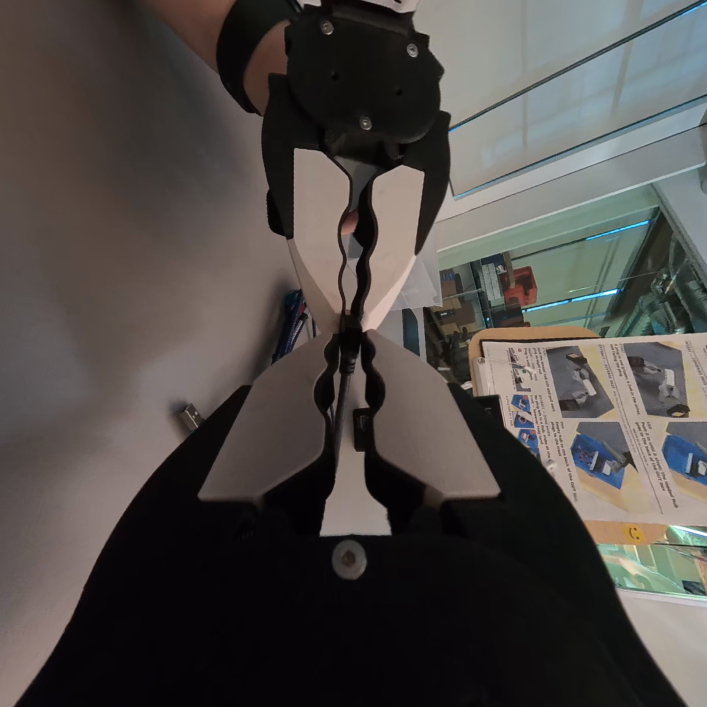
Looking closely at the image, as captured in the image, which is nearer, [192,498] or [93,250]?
[192,498]

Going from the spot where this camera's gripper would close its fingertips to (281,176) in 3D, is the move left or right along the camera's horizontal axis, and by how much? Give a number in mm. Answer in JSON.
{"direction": "left", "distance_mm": 31}

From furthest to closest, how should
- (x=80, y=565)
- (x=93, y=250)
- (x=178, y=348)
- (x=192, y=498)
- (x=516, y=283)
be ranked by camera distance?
(x=516, y=283) > (x=178, y=348) > (x=93, y=250) > (x=80, y=565) > (x=192, y=498)

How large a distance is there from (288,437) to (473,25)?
316.5 centimetres

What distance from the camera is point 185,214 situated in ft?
0.67

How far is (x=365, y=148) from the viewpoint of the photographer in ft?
0.48

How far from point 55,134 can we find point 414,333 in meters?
0.62

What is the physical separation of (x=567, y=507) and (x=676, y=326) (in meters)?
4.85

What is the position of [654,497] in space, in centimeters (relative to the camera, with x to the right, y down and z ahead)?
(41.9, 20.0, 41.3)

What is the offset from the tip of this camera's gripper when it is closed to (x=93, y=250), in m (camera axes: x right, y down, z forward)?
(-0.132, -0.045, 0.007)

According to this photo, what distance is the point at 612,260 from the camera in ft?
13.54

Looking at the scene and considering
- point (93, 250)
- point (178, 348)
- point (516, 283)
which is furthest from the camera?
point (516, 283)

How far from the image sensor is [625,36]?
211.4 centimetres

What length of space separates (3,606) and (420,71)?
10.89 inches

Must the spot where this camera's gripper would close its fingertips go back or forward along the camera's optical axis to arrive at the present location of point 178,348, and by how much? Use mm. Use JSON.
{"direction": "forward", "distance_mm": 38}

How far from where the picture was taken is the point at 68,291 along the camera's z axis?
0.14 metres

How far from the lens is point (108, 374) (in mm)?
148

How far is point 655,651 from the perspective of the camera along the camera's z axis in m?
2.56

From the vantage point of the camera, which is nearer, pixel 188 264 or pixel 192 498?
pixel 192 498

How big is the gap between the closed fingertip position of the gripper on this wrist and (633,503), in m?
0.52

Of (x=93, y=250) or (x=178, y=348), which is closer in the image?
(x=93, y=250)

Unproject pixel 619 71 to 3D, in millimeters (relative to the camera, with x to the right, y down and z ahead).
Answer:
(2059, -2181, 2298)

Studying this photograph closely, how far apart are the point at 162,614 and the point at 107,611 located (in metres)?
0.01

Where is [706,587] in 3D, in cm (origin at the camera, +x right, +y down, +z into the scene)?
(323.1, 214.0, 271.2)

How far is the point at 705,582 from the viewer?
2746mm

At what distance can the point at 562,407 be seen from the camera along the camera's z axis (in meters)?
0.49

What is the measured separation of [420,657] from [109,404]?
16.8cm
